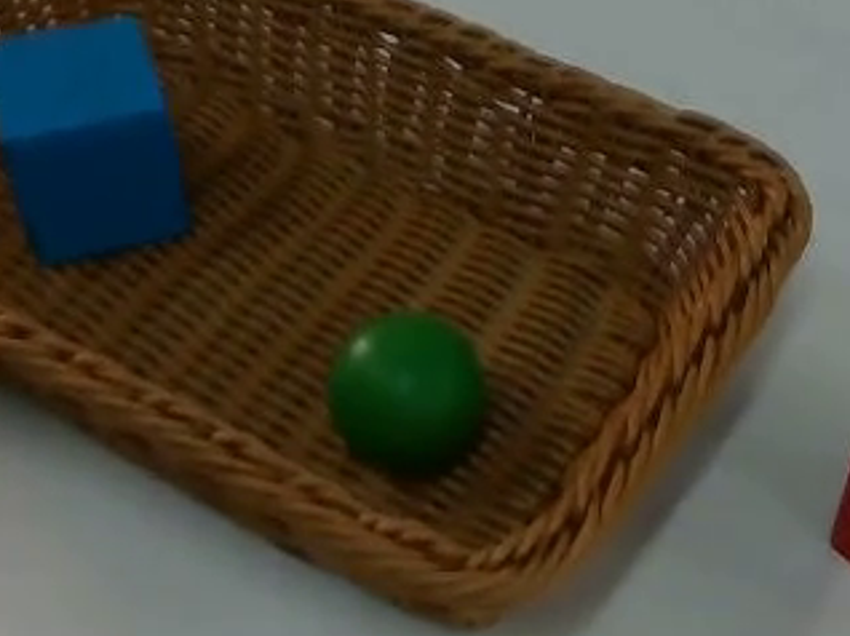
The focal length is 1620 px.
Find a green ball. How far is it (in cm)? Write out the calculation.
Location: (410, 396)
Endpoints: (408, 311), (408, 474)
Span in the image = 474 − 311 = 163 px
Physical span ≈ 4.6 cm
Distance = focal length × physical span ÷ span in the image = 1620 × 4.6 ÷ 163 = 45.7 cm
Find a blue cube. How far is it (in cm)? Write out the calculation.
Location: (84, 129)
Endpoints: (61, 28), (110, 252)
Span in the image = √((110 − 61)² + (252 − 28)²) = 229 px
Physical span ≈ 7.1 cm
Distance = focal length × physical span ÷ span in the image = 1620 × 7.1 ÷ 229 = 50.2 cm
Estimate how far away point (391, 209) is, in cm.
54.0
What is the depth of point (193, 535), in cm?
46.6
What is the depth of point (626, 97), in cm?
50.3
